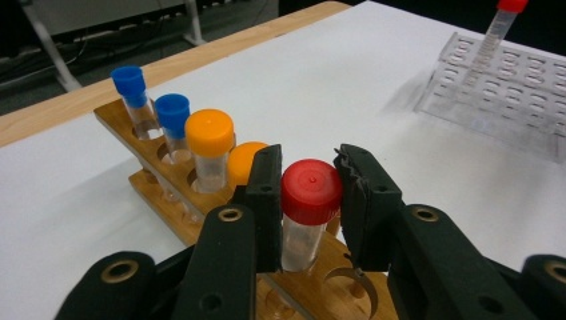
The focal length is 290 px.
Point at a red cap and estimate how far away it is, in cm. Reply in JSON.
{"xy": [311, 184], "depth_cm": 8.8}
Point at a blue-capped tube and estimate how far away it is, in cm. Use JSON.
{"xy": [126, 76], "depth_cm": 16.0}
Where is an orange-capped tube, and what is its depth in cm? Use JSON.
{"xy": [208, 126], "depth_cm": 11.8}
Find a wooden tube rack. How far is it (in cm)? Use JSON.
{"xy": [323, 292], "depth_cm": 11.9}
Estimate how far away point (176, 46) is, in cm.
181.6
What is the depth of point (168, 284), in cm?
6.5
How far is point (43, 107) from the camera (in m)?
0.368
